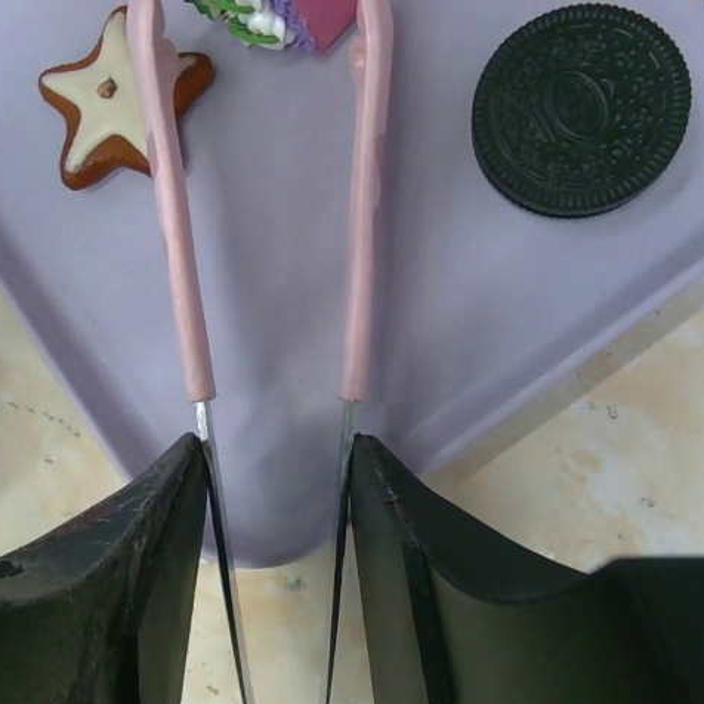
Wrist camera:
<question>to reach the star cookie at 117,98 do the jaws go right?</question>
<answer>no</answer>
<question>In 3D, how far are the fingertips from the black round at 581,108? Reply in plain English.</question>
<answer>The fingertips are 10.1 cm from the black round at 581,108.</answer>
<question>Along the line the hand is pointing, how far ahead of the fingertips does the star cookie at 117,98 lie? Reply in plain English.</question>
<answer>I'd say 8.1 cm.</answer>
